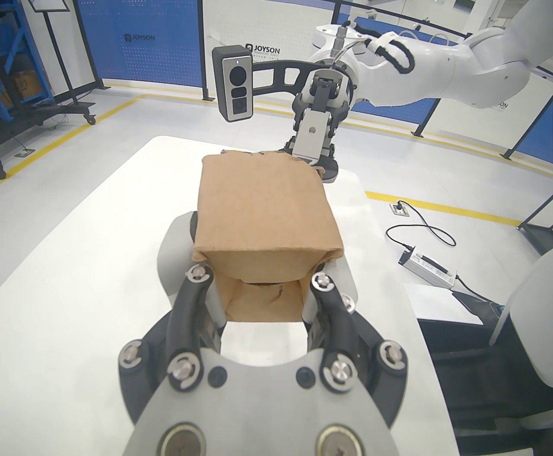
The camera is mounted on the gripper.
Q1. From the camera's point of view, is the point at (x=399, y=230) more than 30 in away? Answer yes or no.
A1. yes

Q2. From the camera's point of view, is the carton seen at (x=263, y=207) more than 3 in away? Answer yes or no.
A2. yes

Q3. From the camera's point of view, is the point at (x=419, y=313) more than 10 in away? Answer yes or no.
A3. yes

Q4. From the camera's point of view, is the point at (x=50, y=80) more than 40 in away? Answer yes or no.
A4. yes

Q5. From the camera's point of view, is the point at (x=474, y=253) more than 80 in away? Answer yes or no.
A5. no

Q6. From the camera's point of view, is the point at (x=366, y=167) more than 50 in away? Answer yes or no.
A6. yes

